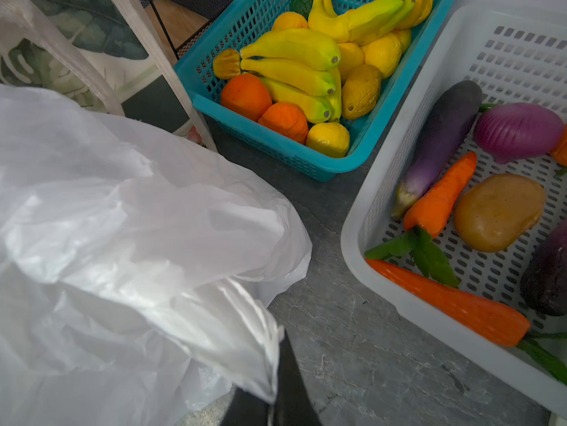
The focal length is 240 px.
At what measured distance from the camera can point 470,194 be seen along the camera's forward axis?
0.275m

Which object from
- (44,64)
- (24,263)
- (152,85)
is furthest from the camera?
(152,85)

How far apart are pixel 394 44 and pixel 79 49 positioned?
0.377 meters

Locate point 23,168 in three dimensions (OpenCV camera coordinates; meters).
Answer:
(-0.080, -0.013, 0.068)

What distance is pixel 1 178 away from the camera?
64 mm

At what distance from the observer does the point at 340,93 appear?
30.2 centimetres

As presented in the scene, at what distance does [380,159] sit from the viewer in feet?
0.750

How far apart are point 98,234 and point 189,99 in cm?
24.5

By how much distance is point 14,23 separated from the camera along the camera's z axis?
14.0 cm

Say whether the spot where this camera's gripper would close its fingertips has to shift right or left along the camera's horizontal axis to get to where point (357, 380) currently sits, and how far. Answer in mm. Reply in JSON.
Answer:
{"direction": "right", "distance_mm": 83}

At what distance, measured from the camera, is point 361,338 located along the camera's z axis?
275 mm

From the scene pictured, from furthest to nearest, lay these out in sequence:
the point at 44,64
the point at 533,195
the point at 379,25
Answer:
1. the point at 379,25
2. the point at 533,195
3. the point at 44,64

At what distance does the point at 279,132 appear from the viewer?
30.3 centimetres

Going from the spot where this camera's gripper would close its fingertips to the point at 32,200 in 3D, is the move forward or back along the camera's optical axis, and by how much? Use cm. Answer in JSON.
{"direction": "back", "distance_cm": 3.3}

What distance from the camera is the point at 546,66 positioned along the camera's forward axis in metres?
0.296

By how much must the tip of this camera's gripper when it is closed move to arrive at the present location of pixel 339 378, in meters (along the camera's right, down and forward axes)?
(0.066, 0.117, 0.168)

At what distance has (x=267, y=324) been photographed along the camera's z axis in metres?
0.087

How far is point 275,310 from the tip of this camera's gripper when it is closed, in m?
0.203

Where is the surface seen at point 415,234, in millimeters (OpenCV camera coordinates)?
(144, 21, 274)

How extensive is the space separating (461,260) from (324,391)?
206 mm

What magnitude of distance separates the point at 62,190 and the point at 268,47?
34.5cm

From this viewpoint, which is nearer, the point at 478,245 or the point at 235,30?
the point at 478,245

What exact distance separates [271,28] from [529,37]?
0.336m

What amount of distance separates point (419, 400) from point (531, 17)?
0.408 m

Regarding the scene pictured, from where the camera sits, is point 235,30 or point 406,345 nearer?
point 406,345

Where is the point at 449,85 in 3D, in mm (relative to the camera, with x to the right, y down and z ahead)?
(227, -166, 339)
